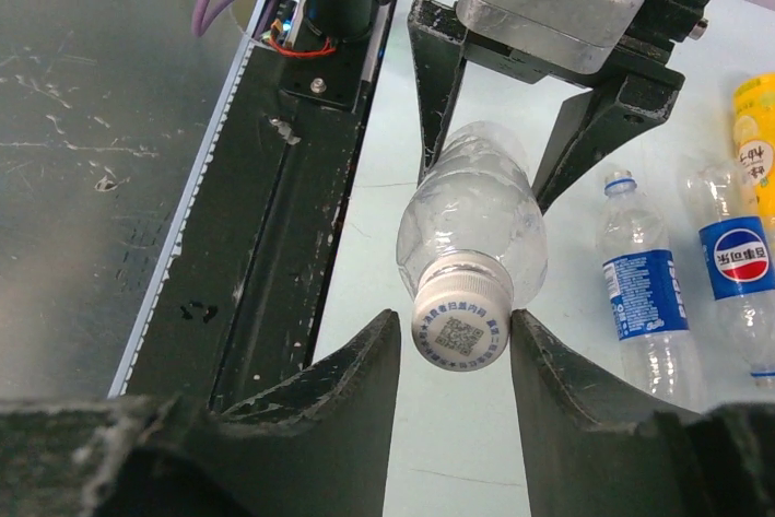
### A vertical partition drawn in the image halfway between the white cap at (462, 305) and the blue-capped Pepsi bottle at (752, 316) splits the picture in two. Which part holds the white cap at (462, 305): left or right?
left

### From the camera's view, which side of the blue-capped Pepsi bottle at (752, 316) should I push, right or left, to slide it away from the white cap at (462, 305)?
left

